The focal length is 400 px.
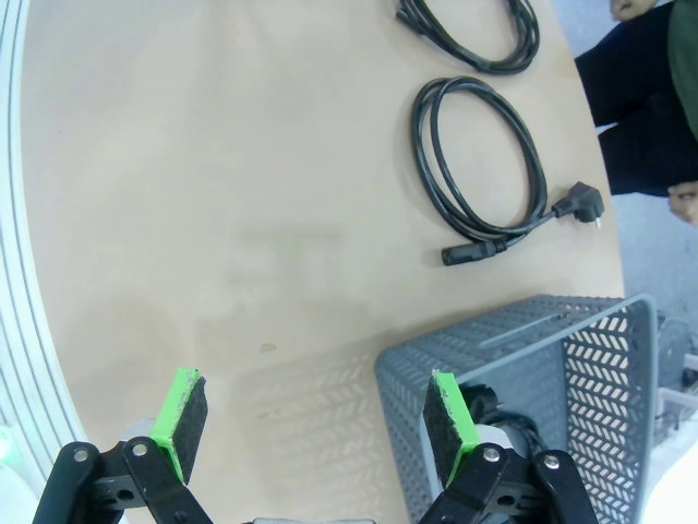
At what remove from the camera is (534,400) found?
371 mm

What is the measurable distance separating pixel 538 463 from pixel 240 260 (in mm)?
268

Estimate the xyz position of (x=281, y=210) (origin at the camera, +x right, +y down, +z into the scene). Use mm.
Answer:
(-54, -48, 312)

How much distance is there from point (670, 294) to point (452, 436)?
7.215 ft

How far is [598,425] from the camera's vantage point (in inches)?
13.13

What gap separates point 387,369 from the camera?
299 millimetres

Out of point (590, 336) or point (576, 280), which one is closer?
point (590, 336)

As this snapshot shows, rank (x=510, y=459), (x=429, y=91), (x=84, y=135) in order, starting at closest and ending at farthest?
(x=510, y=459)
(x=84, y=135)
(x=429, y=91)

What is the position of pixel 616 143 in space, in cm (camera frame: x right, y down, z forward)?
(52.9, -25.0, 63.3)

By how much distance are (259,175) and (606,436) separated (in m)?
0.42

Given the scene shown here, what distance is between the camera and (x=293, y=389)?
32.0cm

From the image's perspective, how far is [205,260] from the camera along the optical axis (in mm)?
301

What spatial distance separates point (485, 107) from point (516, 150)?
0.05m

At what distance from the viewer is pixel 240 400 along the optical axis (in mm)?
310

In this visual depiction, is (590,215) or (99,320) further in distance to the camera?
(590,215)

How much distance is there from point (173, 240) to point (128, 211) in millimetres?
47

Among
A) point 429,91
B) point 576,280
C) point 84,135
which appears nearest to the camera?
point 84,135

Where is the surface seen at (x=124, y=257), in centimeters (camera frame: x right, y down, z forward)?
(-18.1, -1.1, 28.6)

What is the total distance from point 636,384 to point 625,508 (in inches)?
6.11

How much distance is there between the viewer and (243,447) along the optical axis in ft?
1.02

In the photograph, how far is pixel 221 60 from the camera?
11.63 inches

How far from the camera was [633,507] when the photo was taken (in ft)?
0.92

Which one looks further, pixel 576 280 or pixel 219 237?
pixel 576 280
